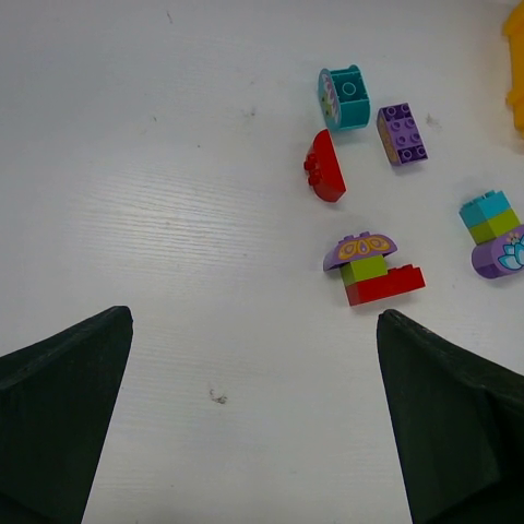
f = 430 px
Hooking the purple two-by-four brick at [403, 130] and towing it leftward across the picture would take it which way, away from the centre or toward the centre? Toward the centre.
If this photo were printed on thin paper, held up to a light and viewed from the back, on which side would the purple two-by-four brick at [403, 130] be: left or right? Left.
Is the claim 'the teal lego at [342, 92] is not on the left side of the photo' correct? Yes.
